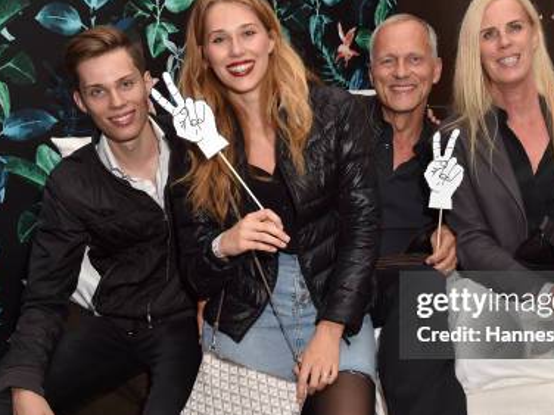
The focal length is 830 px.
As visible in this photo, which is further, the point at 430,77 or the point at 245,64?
the point at 430,77

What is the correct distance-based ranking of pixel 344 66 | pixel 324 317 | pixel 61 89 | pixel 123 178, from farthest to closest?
pixel 344 66 > pixel 61 89 > pixel 123 178 > pixel 324 317

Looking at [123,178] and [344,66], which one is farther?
[344,66]

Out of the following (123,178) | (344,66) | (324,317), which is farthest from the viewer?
(344,66)

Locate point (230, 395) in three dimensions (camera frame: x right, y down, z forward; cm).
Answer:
(-10, 39, 174)

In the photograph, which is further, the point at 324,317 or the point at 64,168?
the point at 64,168

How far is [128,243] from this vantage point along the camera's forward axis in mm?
2183

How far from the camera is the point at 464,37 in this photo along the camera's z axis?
2.19 m

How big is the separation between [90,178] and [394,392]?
3.08 ft

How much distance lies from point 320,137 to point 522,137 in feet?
1.89

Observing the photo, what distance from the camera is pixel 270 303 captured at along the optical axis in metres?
1.90

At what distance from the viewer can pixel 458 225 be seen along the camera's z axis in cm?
214

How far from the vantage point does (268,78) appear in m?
2.02

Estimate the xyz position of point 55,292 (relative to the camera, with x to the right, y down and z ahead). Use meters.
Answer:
(-0.55, 0.21, 2.09)

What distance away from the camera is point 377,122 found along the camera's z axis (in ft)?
8.27

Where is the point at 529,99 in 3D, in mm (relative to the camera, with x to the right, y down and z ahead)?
(673, -289, 2187)

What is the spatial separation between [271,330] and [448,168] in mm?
582

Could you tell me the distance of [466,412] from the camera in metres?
1.78

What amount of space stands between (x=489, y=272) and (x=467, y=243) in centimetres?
10

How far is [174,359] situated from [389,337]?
534mm

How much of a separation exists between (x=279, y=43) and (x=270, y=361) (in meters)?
0.77

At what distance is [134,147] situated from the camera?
7.19ft

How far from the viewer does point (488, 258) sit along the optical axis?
204cm
